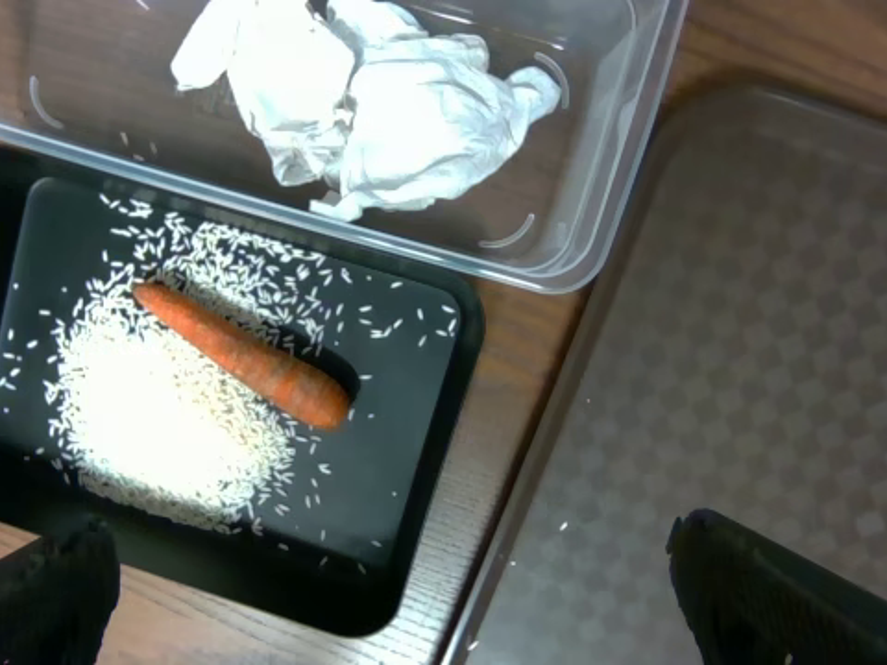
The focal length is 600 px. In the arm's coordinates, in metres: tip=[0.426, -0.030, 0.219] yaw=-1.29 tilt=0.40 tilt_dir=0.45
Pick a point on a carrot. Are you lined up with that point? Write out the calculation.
Carrot: at (283, 379)
Going straight down, the gripper lands at: (418, 369)
Offset right in the picture ≈ -0.066 m
Offset up in the picture ≈ -0.003 m
Picture right, in the arm's axes = (cos(yaw), sin(yaw)) = (cos(-1.29), sin(-1.29)) = (0.277, -0.961)
Picture up, in the arm's axes = (-sin(yaw), cos(yaw)) = (0.961, 0.277)
Move = offset right × picture right + offset up × picture up = -0.066 × (0.277, -0.961) + (-0.003) × (0.961, 0.277) = (-0.021, 0.063) m
Goal = tip + move = (0.426, -0.030) + (-0.021, 0.063) = (0.405, 0.033) m
Distance to move = √((-0.021)² + 0.063²) = 0.066 m
Lined up (within 0.02 m)? 0.066 ≥ 0.02, so no
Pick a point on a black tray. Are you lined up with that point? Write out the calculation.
Black tray: at (28, 218)
Going straight down, the gripper lands at: (418, 369)
Offset right in the picture ≈ -0.218 m
Offset up in the picture ≈ 0.081 m
Picture right, in the arm's axes = (cos(yaw), sin(yaw)) = (cos(-1.29), sin(-1.29)) = (0.277, -0.961)
Picture up, in the arm's axes = (-sin(yaw), cos(yaw)) = (0.961, 0.277)
Move = offset right × picture right + offset up × picture up = -0.218 × (0.277, -0.961) + 0.081 × (0.961, 0.277) = (0.017, 0.232) m
Goal = tip + move = (0.426, -0.030) + (0.017, 0.232) = (0.443, 0.202) m
Distance to move = √(0.017² + 0.232²) = 0.233 m
Lined up (within 0.02 m)? 0.233 ≥ 0.02, so no
